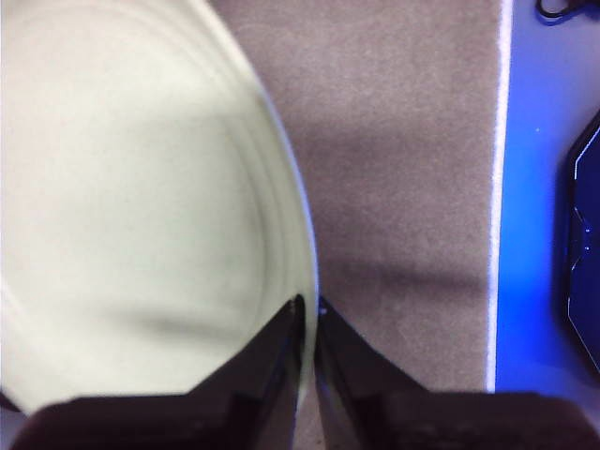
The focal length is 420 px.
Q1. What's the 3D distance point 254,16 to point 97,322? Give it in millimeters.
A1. 218

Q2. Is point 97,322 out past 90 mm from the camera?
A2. yes

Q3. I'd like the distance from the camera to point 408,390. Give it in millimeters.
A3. 80

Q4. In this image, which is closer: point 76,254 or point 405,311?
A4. point 76,254

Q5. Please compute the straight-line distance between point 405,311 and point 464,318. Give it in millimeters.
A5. 31

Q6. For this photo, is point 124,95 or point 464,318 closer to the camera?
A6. point 124,95

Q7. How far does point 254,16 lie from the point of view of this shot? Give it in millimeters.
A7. 291

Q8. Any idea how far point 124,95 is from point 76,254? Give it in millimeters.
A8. 73

